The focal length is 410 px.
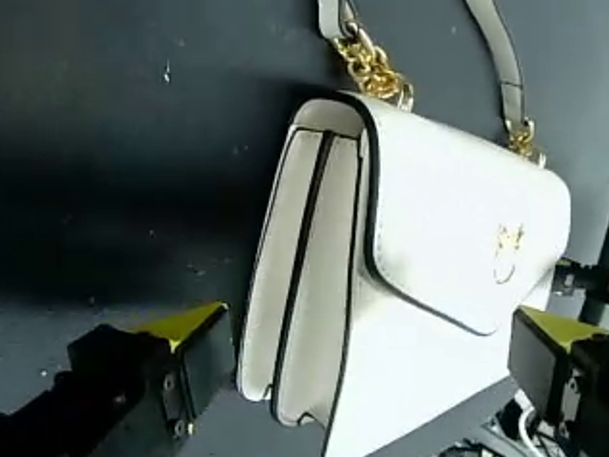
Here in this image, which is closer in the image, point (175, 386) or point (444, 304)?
point (175, 386)

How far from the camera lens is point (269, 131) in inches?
5.83

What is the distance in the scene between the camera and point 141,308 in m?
0.14

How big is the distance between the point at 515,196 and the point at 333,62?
0.343 feet

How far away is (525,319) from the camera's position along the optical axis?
9.7cm

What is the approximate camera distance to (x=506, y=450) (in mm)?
1451

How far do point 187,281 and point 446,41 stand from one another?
0.559 feet

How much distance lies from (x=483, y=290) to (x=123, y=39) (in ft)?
0.56

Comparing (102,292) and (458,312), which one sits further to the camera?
(458,312)

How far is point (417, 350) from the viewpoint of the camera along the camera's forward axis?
148 mm

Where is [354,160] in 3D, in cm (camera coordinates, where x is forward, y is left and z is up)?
(12.3, -1.5, 2.1)

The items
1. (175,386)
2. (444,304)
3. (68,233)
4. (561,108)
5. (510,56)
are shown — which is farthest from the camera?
(561,108)

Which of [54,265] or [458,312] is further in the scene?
[458,312]

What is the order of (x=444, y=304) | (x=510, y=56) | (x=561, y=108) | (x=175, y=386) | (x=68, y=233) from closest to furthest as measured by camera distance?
(x=175, y=386)
(x=68, y=233)
(x=444, y=304)
(x=510, y=56)
(x=561, y=108)

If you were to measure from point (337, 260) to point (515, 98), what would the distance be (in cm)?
17.7

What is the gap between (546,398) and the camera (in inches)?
3.16

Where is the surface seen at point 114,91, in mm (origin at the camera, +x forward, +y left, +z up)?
(112, 61, 40)

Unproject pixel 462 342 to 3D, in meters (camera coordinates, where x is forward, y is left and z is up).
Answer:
(0.171, -0.069, -0.054)

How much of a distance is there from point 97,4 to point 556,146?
0.36m

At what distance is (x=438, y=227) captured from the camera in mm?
135

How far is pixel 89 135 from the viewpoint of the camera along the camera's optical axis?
112mm

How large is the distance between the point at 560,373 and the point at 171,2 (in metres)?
0.15

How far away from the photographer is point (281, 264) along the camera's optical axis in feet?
0.47
